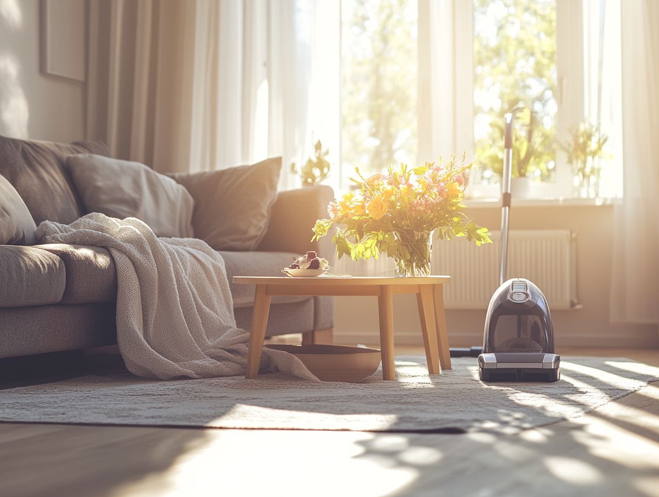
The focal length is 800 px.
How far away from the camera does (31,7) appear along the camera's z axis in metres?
4.07

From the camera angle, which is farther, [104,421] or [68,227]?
[68,227]

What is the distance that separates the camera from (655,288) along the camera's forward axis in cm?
381

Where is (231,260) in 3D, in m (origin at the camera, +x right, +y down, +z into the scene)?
(-0.37, 0.05, 3.03)

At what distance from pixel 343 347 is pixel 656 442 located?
117 cm

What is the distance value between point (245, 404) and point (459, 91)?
9.82 ft

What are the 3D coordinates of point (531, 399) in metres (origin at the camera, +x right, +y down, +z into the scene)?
(0.49, 0.37, 1.94)

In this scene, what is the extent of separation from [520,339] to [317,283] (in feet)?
2.19

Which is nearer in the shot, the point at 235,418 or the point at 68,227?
the point at 235,418

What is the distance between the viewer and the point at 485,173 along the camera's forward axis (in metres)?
4.43

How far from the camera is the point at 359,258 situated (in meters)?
2.56

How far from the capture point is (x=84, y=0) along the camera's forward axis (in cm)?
450

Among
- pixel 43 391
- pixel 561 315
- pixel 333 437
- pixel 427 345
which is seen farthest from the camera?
pixel 561 315

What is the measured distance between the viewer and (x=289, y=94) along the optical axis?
4.48m

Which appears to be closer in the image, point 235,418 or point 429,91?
point 235,418

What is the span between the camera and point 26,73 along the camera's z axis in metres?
4.03

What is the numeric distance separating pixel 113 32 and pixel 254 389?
9.90ft

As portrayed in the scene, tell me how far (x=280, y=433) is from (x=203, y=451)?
204 millimetres

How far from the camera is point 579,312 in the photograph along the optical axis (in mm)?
4092

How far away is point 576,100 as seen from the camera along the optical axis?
4257 mm

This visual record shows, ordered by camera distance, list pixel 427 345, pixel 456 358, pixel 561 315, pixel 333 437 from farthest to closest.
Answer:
pixel 561 315 → pixel 456 358 → pixel 427 345 → pixel 333 437

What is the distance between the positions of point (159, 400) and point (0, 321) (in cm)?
53

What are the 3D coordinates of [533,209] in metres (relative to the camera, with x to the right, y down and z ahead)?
(1.06, -0.20, 4.17)
